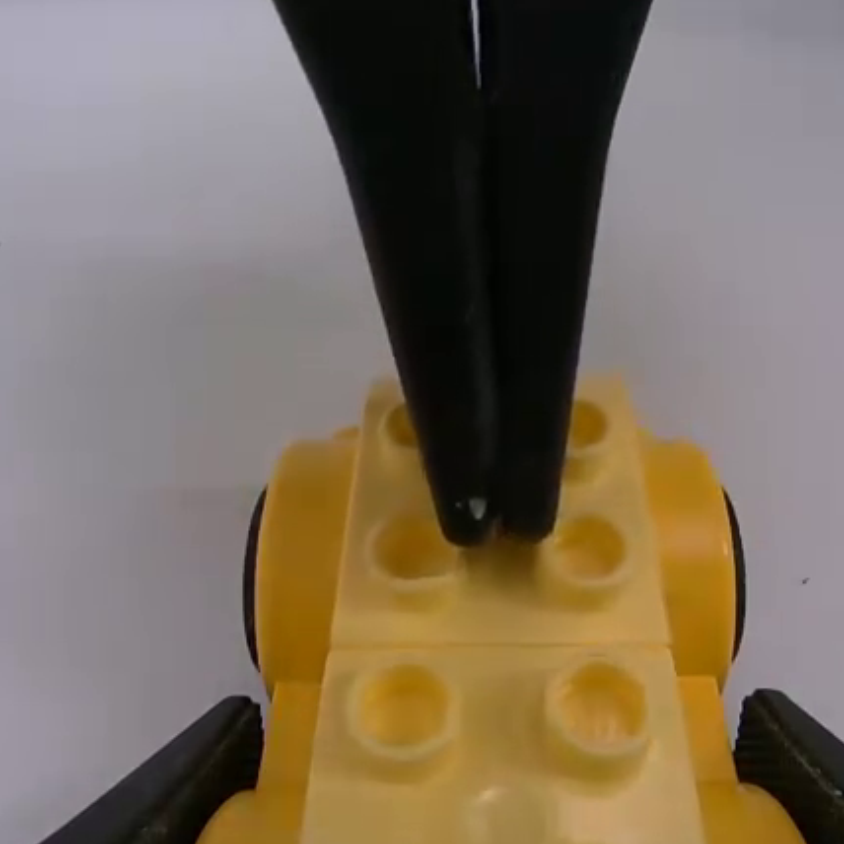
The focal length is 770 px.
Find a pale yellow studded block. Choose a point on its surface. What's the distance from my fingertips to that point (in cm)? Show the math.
Where the fingertips would meet: pixel (508, 738), depth ≈ 9.5 cm
Pale yellow studded block: pixel (493, 785), depth ≈ 6.0 cm
Ahead = object depth - fingertip depth = 6.0 - 9.5 = -3.5 cm
Right of the fingertips ≈ -0.1 cm
Down from the fingertips ≈ -0.9 cm
Distance = √(ahead² + right² + down²) = √((-3.5)² + (-0.1)² + (-0.9)²) = 3.6 cm
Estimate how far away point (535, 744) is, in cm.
6.3
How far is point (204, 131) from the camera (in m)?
0.215
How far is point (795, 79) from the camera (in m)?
0.248
